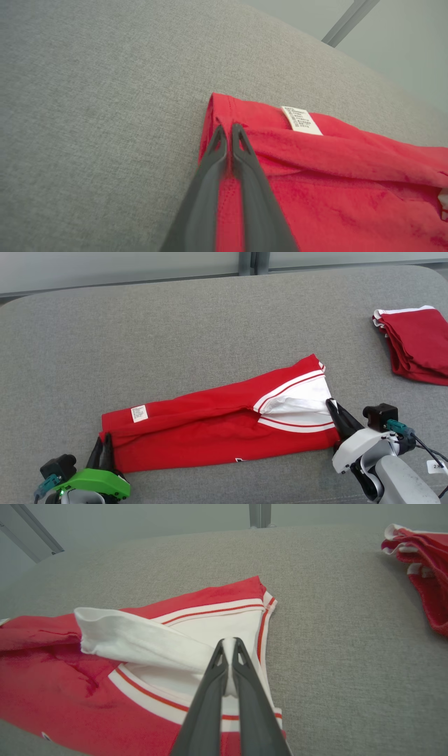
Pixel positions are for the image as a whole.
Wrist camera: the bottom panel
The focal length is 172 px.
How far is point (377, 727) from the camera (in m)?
0.117
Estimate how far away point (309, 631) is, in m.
0.165
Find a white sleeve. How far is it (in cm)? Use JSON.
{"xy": [139, 643], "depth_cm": 14.0}
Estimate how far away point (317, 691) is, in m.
0.136
